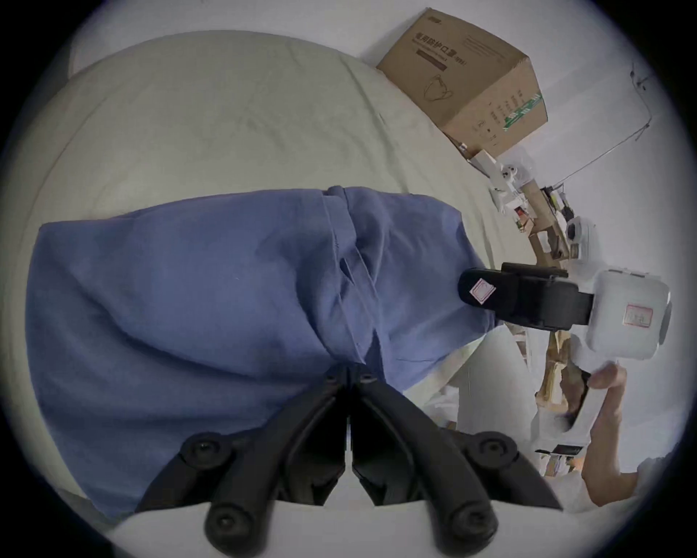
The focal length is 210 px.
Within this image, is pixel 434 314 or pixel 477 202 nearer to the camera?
pixel 434 314

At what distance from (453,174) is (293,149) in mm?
381

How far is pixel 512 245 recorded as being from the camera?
18.87 inches

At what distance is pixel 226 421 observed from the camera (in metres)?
0.08

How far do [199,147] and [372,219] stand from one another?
6.80 inches

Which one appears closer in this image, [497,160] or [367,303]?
[367,303]

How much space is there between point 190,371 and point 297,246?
0.310ft

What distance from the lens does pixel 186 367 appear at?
8.0 cm

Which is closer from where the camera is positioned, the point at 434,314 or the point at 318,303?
the point at 318,303

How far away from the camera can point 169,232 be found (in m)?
0.09

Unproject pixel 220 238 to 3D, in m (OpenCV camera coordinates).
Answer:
(-0.069, -0.022, 0.096)

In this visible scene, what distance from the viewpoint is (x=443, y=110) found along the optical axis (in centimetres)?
53.9

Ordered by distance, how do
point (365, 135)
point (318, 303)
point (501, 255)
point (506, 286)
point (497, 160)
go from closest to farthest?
point (318, 303), point (506, 286), point (365, 135), point (501, 255), point (497, 160)

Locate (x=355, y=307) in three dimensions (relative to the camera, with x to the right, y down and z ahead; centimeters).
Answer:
(0.4, 1.7, 12.7)

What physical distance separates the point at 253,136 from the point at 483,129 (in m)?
0.91

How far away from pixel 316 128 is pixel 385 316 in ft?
0.78

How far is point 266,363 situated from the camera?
10.0 centimetres

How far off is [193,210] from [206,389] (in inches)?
4.30

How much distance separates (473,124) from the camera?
555mm

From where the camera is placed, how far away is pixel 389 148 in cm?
27.8

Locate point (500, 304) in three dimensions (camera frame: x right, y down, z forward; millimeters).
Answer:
(134, 21, 150)

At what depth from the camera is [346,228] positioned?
14.2 cm

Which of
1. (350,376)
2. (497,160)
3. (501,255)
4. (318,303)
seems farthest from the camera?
(497,160)
